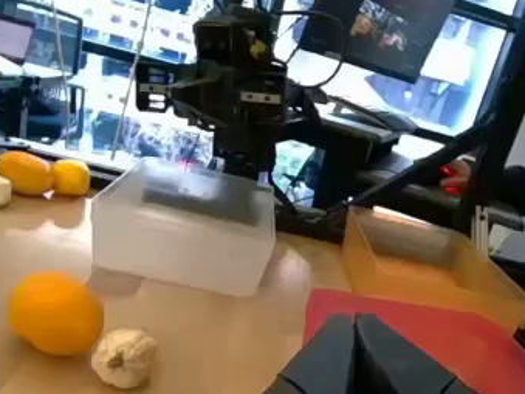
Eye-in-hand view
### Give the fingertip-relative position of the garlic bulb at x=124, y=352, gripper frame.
5.2 inches left, 4.9 inches down, 7.7 inches forward

